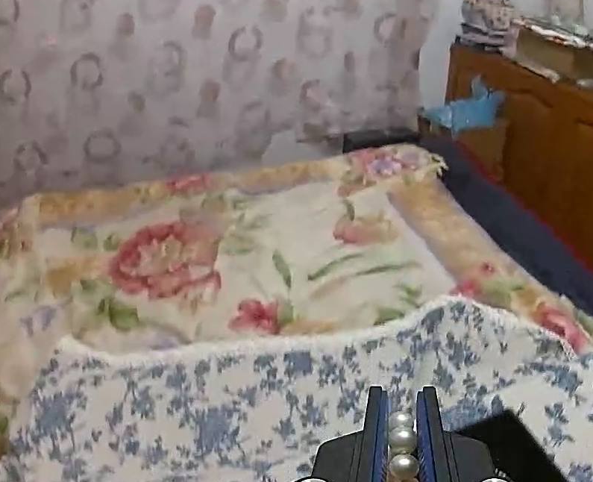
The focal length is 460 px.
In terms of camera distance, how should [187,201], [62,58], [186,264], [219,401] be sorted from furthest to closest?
1. [62,58]
2. [187,201]
3. [186,264]
4. [219,401]

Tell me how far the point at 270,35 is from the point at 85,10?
77.8 cm

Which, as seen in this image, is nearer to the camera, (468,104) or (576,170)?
(576,170)

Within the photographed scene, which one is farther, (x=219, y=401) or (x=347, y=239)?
(x=347, y=239)

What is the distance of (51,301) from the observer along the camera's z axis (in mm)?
849

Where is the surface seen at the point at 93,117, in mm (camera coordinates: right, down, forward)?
(-856, -511, 1725)

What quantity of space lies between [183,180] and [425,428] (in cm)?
123.4

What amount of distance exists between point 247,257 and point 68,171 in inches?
49.69

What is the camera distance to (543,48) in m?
1.45

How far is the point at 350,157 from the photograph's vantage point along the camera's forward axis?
4.395ft

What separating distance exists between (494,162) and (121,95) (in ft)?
5.08

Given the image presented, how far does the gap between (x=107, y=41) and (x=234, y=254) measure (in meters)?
1.21

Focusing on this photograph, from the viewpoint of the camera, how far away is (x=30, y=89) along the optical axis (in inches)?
61.97

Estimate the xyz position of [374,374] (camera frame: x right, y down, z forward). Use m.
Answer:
(0.109, 0.193, 0.638)

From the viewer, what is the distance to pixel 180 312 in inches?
32.26

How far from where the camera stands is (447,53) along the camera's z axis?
2012 millimetres

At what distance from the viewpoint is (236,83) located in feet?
6.04

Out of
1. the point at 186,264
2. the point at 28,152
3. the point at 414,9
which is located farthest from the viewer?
the point at 414,9

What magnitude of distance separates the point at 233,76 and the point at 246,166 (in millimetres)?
411

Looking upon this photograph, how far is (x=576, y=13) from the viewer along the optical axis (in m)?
1.57

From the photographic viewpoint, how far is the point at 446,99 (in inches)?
82.90

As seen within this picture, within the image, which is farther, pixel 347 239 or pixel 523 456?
pixel 347 239

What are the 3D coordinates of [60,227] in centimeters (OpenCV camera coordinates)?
(-61.3, -4.8, 106.8)
